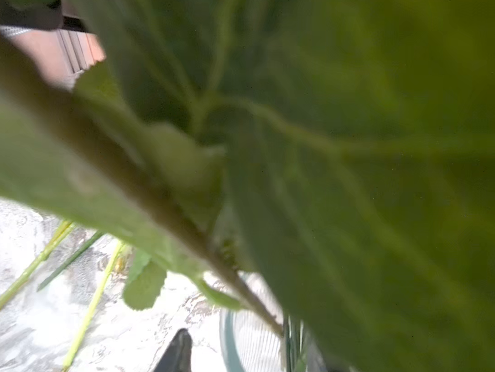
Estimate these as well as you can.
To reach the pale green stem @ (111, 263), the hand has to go left.
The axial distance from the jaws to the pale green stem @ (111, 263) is 194 mm.
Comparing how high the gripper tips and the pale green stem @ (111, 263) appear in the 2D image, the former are lower.
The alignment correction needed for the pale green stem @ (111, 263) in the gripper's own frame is 144 mm to the left and 150 mm down.
